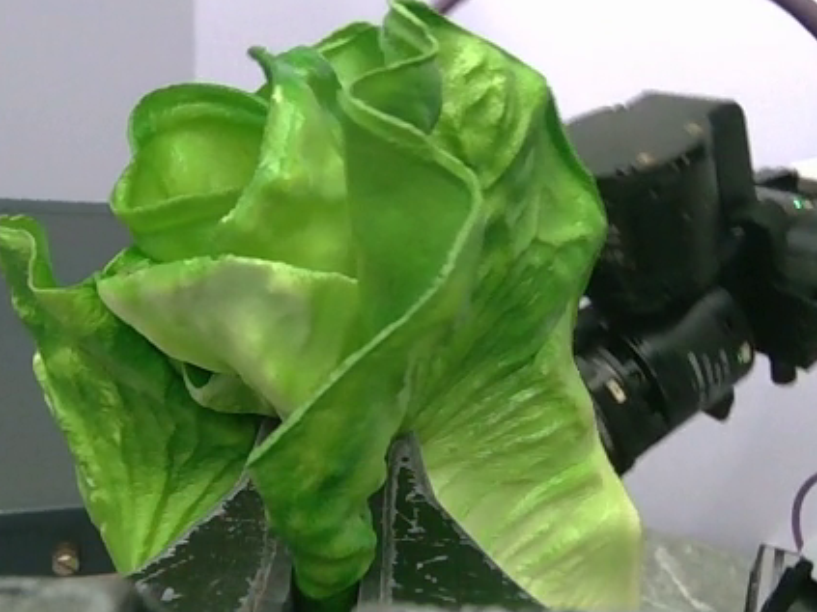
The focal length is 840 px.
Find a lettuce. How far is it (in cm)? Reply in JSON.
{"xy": [360, 209], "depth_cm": 10.5}
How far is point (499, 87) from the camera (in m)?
0.124
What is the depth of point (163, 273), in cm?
11.0
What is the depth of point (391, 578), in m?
0.081
